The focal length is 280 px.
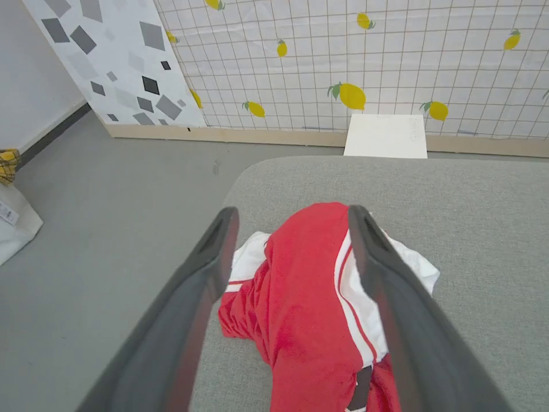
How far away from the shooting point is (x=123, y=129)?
4.157ft

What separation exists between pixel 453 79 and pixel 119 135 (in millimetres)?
1361

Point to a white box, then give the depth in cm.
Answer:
[386,136], 79.9 cm

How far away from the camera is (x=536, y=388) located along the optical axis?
0.211 metres

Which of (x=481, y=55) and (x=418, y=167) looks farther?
(x=481, y=55)

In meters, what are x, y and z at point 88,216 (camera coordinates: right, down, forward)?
(-0.691, 0.036, 1.044)

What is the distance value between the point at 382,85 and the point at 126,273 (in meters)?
0.949

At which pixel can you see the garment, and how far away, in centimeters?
[302, 304], 24.3 centimeters

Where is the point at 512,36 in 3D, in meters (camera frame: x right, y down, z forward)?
(0.574, -0.410, 0.616)

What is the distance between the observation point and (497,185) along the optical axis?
35.2cm

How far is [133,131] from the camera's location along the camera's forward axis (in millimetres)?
1268

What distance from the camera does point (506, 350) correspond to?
0.232 m

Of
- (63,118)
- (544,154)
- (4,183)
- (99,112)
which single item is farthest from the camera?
(63,118)

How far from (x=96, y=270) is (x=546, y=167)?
3.601ft

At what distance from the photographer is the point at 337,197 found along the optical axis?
0.391 meters

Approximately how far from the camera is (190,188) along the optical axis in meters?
1.035

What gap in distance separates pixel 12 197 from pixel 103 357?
0.692m

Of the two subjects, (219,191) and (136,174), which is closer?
(219,191)

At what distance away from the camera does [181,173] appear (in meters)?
1.098
